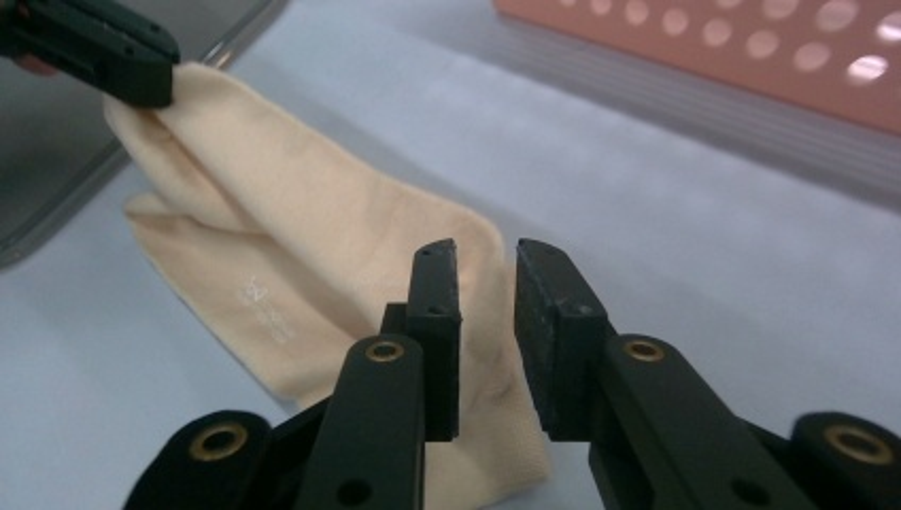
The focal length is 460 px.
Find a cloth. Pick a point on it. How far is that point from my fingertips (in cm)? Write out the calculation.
Where the fingertips would meet: pixel (485, 290), depth: about 11.2 cm
Cloth: pixel (279, 232), depth: about 16.2 cm
Ahead = object depth - fingertip depth = 16.2 - 11.2 = 5.0 cm
Right of the fingertips: about -6.8 cm
Down from the fingertips: about -1.6 cm
Total distance = sqrt(ahead^2 + right^2 + down^2) = sqrt(5.0^2 + (-6.8)^2 + (-1.6)^2) = 8.6 cm
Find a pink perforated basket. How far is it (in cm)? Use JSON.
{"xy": [808, 52], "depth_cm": 14.8}
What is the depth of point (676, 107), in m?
0.18
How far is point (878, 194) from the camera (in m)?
0.15
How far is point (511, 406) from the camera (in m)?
0.12
